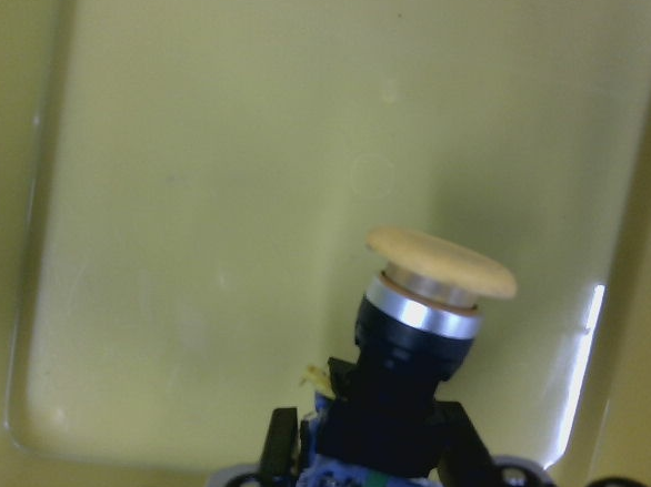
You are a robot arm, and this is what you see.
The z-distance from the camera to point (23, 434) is 17.2 cm.
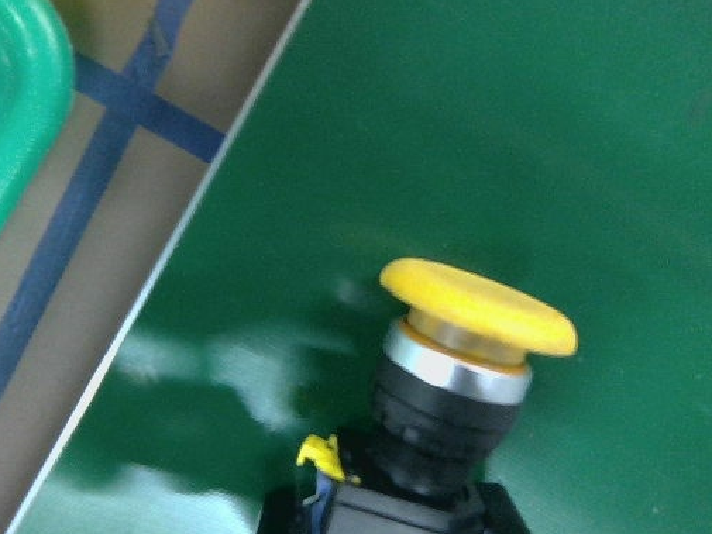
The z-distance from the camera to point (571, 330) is 12.5 cm.
